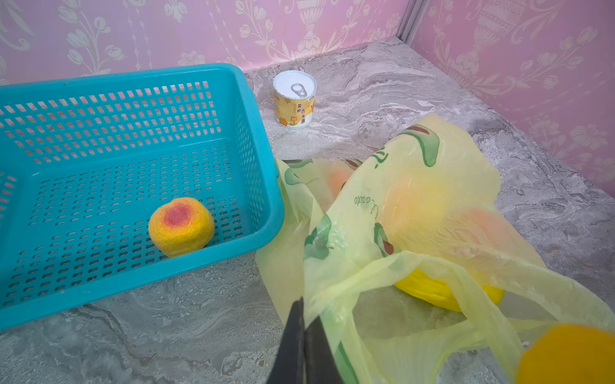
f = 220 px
**Question:** Seen through the front of a slide of this image, which side holds the yellow fruit at pixel (x=180, y=227), left or right?
**Answer:** left

**Question:** To slide the can at pixel (x=293, y=83) away from the yellow fruit at pixel (x=180, y=227), which way should I push it, left or right, from the camera's view?
**Answer:** right

**Question:** If a second camera were placed far out along the first camera's view direction, facing back at it, which object would it see as more distant, the yellow fruit at pixel (x=180, y=227) or the can at pixel (x=293, y=83)?
**Answer:** the yellow fruit

**Question:** In a re-render with exponential distance fog, which would show weaker contrast, the yellow fruit at pixel (x=180, y=227) or the can at pixel (x=293, y=83)?
**Answer:** the can

**Question:** Zoomed in at the bottom of this image and scrolling up, which of the can at pixel (x=293, y=83) or the yellow fruit at pixel (x=180, y=227) comes into view first?
**Answer:** the yellow fruit

